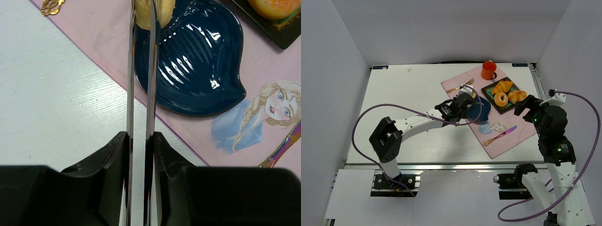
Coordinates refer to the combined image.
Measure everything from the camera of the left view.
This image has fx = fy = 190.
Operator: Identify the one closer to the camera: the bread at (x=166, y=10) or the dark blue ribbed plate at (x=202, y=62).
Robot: bread
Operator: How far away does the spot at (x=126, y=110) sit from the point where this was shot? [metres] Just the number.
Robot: 0.277
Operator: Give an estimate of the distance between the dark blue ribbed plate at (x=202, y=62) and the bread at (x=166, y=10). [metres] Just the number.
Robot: 0.093
